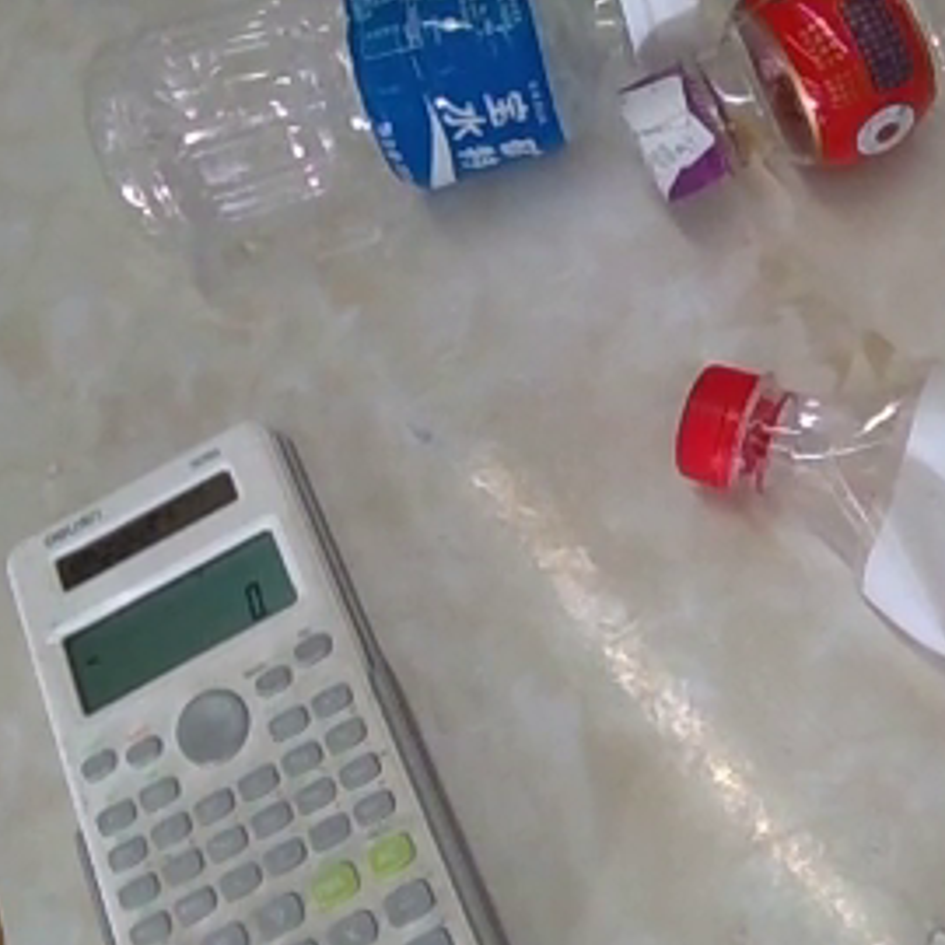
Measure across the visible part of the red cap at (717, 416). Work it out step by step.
Real size ≈ 2.7 cm
Opposite edges: (700, 480), (730, 369)
Size in the image = sqrt((730 - 700)^2 + (480 - 369)^2) = 115 px
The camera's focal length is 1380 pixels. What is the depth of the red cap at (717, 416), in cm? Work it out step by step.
Depth = focal length * real size / size in the image = 1380 * 2.7 / 115 = 32.4 cm
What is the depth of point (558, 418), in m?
0.361
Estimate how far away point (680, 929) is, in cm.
30.6
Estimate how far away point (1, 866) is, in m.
0.338
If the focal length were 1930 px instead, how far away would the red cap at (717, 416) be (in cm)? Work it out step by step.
Depth = focal length * real size / size in the image = 1930 * 2.7 / 115 = 45.3 cm
